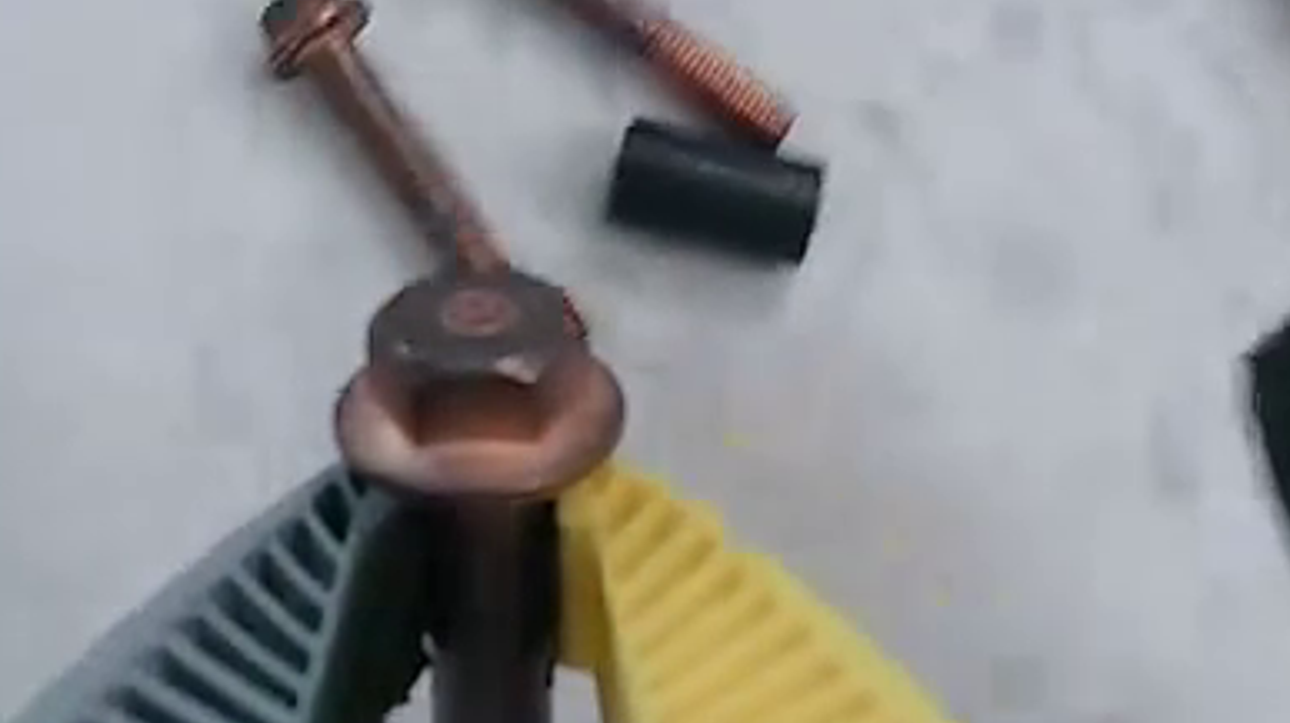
The Euclidean distance from the loose sleeve seen at (715, 188) to the loose bolt seen at (371, 101) measures 2 inches.
The camera depth at the loose bolt seen at (371, 101) is 10 inches.
